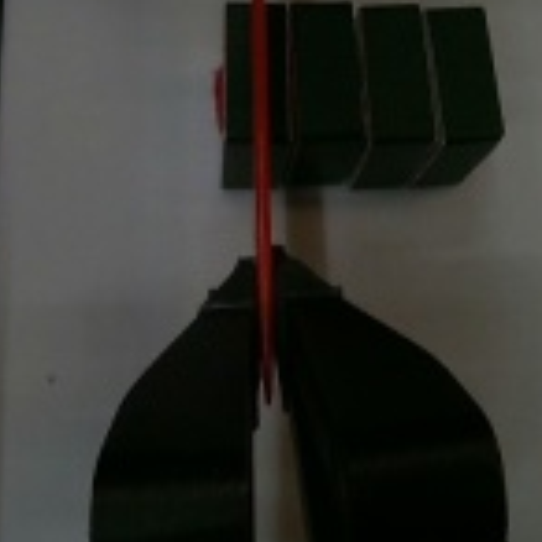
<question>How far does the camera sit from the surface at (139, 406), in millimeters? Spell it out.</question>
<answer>eighty-three millimetres</answer>
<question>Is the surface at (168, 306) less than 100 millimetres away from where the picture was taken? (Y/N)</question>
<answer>N</answer>
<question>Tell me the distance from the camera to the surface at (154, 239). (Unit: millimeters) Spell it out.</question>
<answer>one hundred ninety-three millimetres</answer>
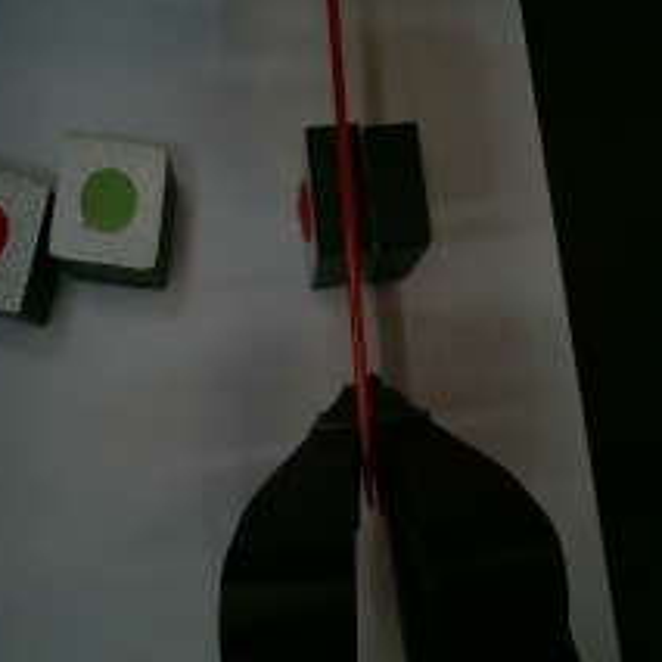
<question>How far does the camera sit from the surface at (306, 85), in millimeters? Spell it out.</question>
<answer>two hundred four millimetres</answer>
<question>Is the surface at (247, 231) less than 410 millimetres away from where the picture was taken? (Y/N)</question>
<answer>Y</answer>
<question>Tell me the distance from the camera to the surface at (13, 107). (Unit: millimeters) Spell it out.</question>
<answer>one hundred ninety-four millimetres</answer>
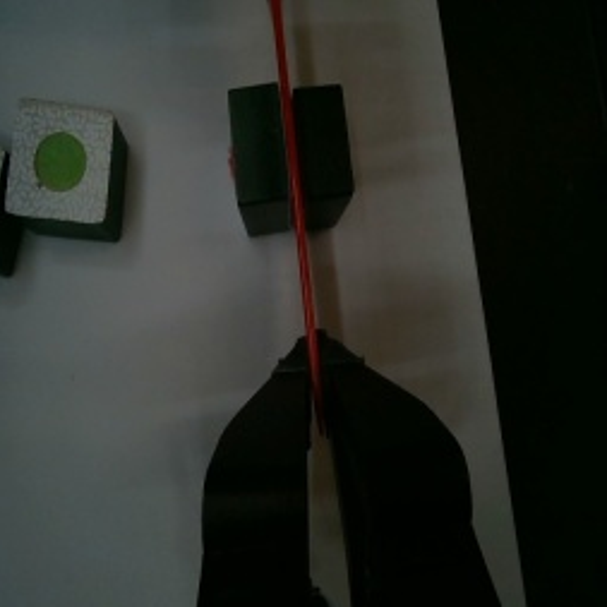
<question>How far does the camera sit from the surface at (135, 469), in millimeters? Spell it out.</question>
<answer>one hundred fifty-eight millimetres</answer>
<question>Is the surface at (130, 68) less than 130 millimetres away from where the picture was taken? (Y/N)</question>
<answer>N</answer>
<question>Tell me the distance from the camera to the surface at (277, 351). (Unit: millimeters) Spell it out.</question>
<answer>one hundred sixty-seven millimetres</answer>
